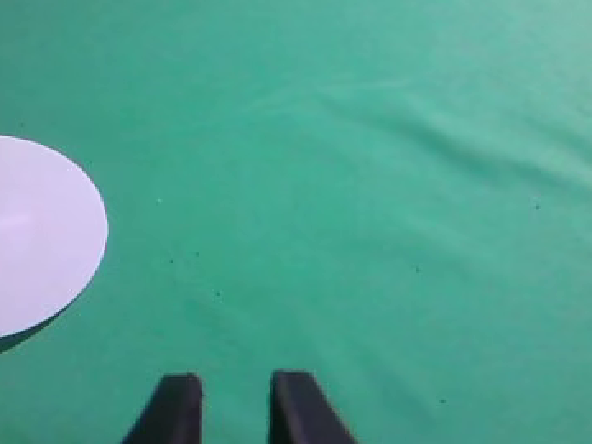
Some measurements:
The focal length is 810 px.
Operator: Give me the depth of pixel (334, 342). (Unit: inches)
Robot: 13.7
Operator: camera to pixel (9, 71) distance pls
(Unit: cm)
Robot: 44.3
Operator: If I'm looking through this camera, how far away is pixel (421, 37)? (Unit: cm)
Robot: 46.8
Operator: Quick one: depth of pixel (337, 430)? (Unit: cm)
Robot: 9.8
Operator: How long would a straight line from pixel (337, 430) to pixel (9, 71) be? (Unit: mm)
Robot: 397
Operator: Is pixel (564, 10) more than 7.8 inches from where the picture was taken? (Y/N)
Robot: Y.
